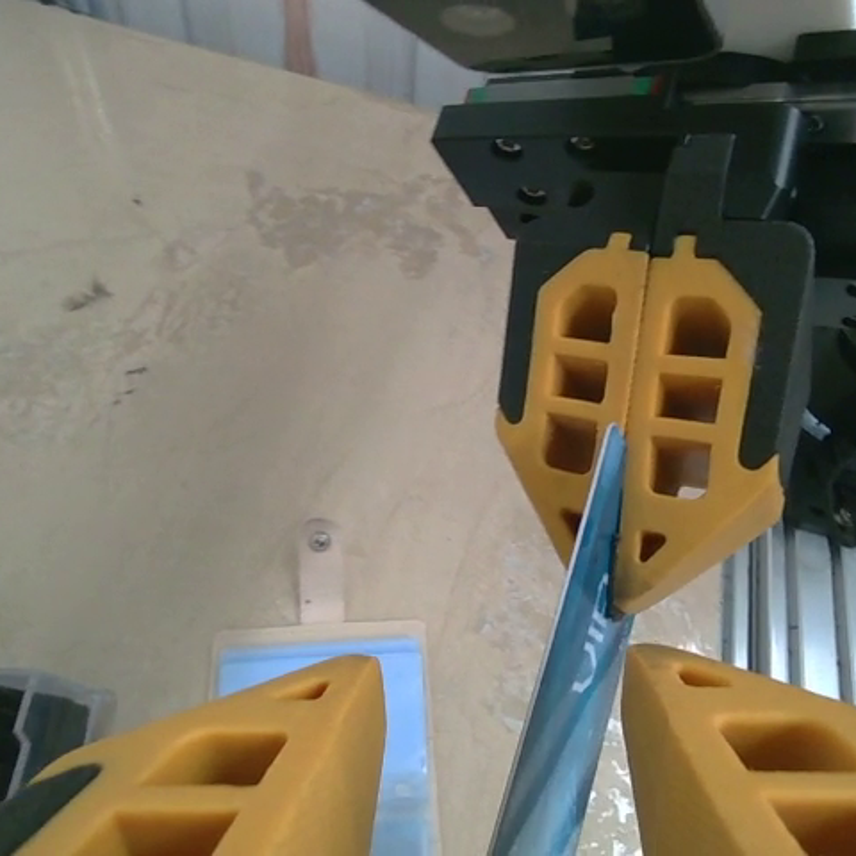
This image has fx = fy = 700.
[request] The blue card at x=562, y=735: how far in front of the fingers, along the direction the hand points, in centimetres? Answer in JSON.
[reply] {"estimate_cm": 1.0}
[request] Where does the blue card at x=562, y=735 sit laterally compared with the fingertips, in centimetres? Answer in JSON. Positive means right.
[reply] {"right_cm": 1.1}
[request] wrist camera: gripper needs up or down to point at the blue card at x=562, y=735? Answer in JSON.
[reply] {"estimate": "down"}
